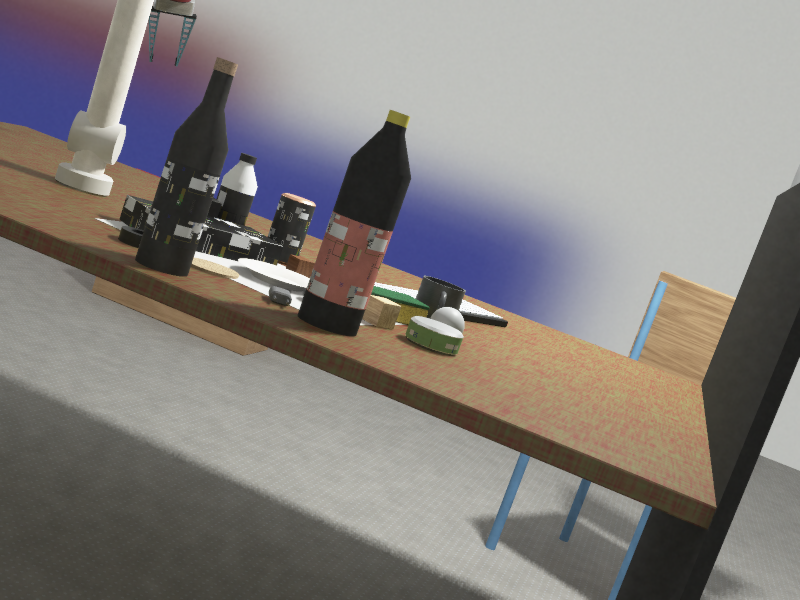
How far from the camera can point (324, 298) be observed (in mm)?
1423

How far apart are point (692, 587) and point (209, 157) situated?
823 millimetres

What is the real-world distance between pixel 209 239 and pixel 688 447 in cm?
81.6

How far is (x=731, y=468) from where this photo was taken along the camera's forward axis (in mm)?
1209

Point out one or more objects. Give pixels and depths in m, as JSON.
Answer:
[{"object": "block", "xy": [381, 312], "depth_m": 1.589}, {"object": "plate", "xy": [277, 274], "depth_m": 1.720}]

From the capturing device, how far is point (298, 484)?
2.79 meters

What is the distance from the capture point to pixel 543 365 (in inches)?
70.77

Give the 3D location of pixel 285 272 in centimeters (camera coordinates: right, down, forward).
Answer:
(-19.0, -4.6, 173.3)

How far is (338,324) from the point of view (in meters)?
1.43

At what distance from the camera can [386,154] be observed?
1403mm

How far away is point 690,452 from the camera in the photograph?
1483 millimetres

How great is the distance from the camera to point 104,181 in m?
1.93

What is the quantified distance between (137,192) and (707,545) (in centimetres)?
142.9

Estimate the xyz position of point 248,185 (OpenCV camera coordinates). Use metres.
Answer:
(-0.273, -0.206, 1.878)

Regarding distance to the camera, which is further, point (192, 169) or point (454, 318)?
point (454, 318)

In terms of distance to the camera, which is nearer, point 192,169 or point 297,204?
point 192,169

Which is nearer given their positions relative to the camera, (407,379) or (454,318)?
(407,379)

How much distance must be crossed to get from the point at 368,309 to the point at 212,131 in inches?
14.63
